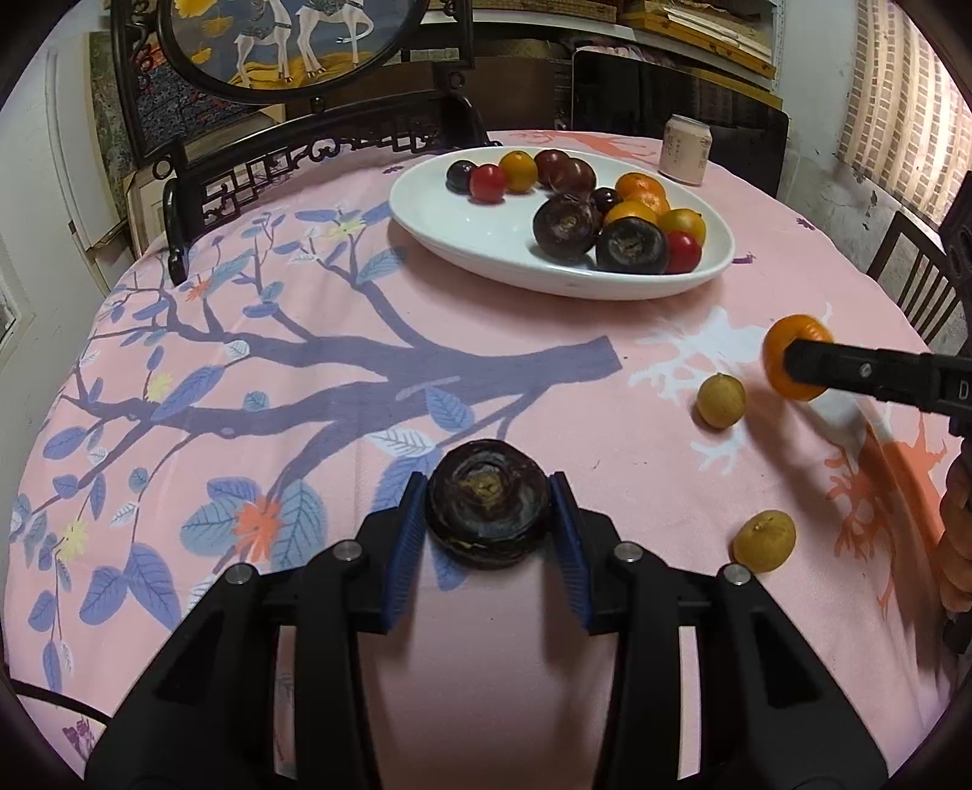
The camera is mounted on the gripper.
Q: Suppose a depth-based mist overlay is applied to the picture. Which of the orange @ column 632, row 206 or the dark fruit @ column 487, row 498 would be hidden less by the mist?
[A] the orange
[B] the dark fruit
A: B
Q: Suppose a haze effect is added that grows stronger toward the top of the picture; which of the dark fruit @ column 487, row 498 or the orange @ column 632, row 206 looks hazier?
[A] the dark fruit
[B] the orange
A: B
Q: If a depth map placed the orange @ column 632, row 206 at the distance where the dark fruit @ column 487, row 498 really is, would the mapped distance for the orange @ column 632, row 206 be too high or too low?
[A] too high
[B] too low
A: B
